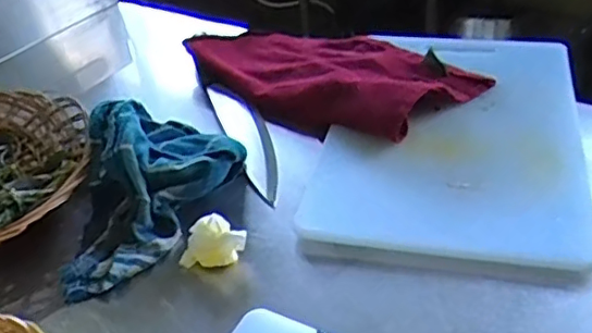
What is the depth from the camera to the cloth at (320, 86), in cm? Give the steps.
Opposite edges: (197, 68), (494, 84)
Physical size parallel to the image plane ≈ 30.6 cm
Size in pixels = √((494 − 197)² + (84 − 68)²) = 297 px
Focal length ≈ 630 px
Depth = focal length × physical size / size in pixels = 630 × 30.6 / 297 = 64.9 cm
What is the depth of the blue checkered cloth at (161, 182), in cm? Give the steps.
Opposite edges: (124, 99), (89, 298)
Physical size parallel to the image plane ≈ 16.0 cm
Size in pixels = √((124 − 89)² + (298 − 99)²) = 202 px
Depth = focal length × physical size / size in pixels = 630 × 16.0 / 202 = 49.9 cm
